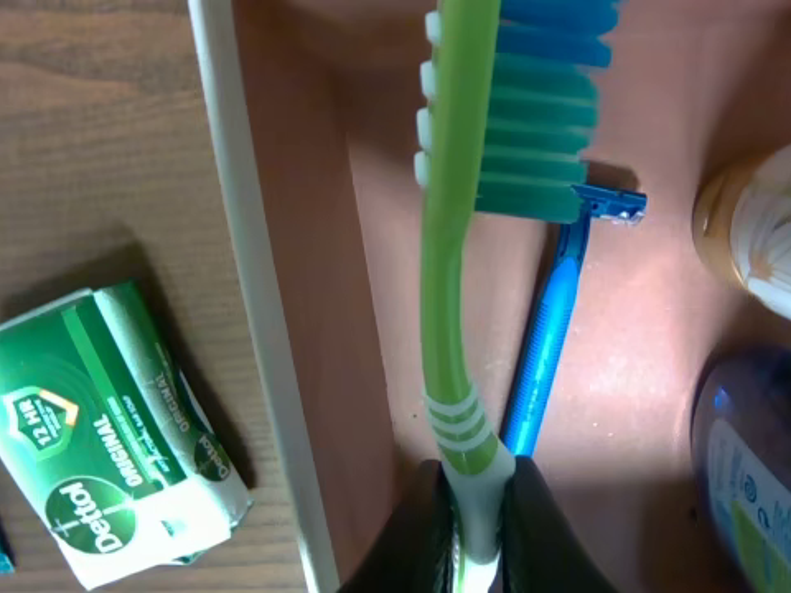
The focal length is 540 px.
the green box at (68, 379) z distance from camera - 15.2cm
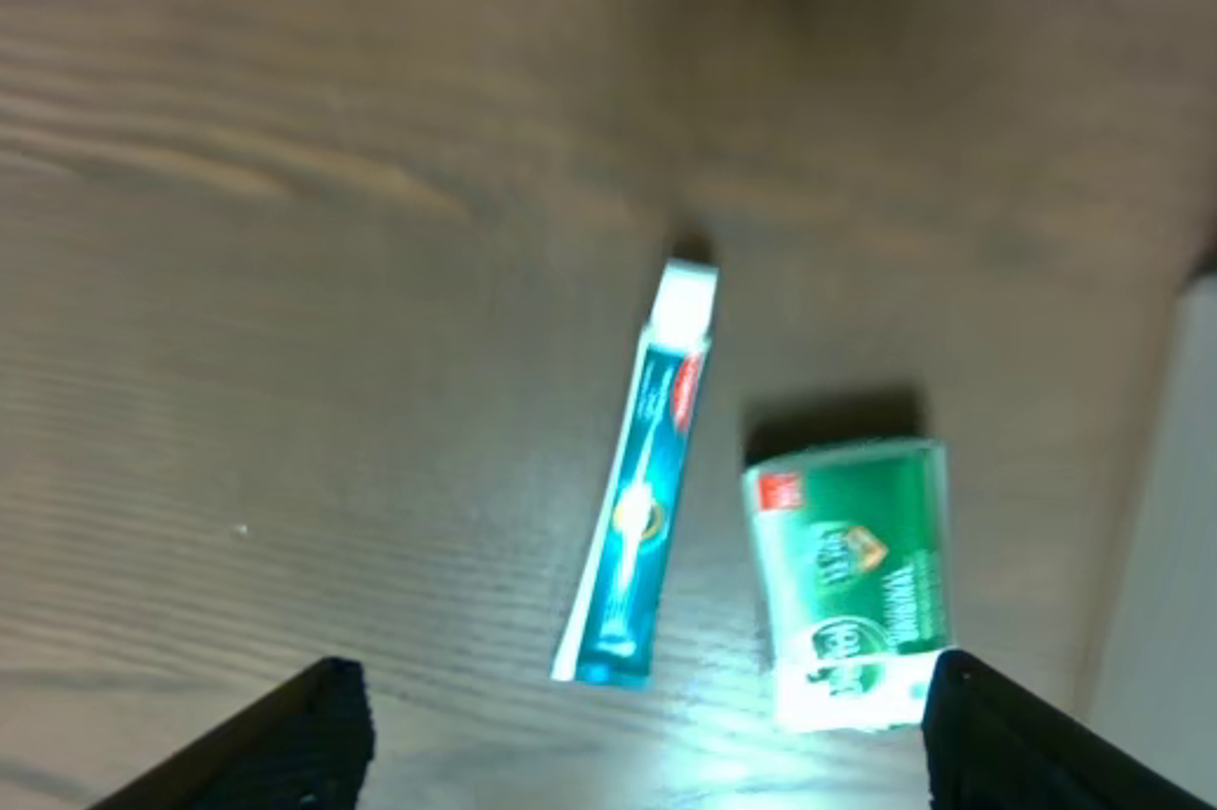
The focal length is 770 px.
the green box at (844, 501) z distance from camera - 21.9cm
